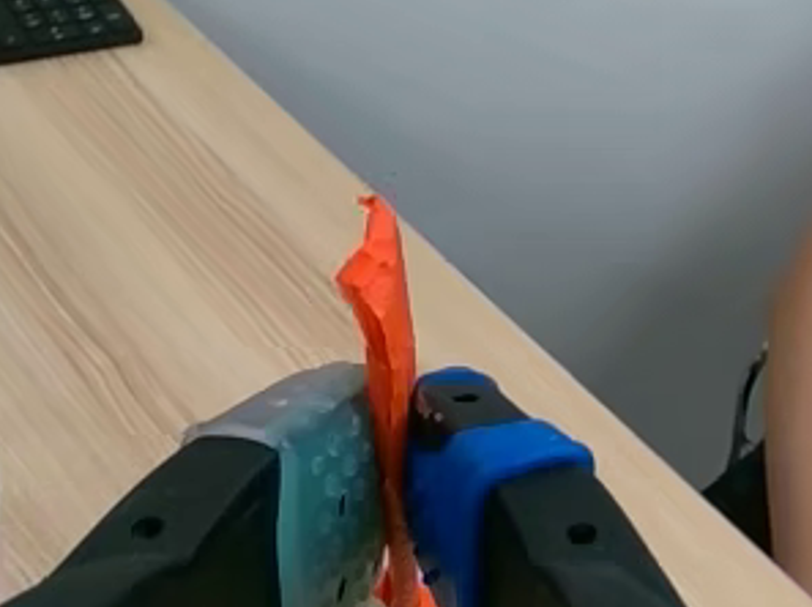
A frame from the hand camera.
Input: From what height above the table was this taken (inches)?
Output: 16.6
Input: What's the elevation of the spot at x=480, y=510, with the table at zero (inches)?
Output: 13.5
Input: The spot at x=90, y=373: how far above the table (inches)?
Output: 0.0
